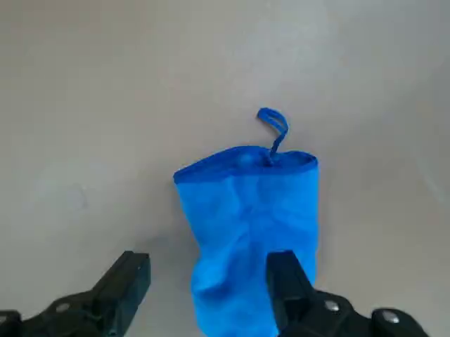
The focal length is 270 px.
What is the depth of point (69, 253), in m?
0.247
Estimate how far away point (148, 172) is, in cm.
23.3
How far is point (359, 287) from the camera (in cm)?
24.5
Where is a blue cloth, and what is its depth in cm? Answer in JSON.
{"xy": [249, 196], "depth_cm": 19.6}
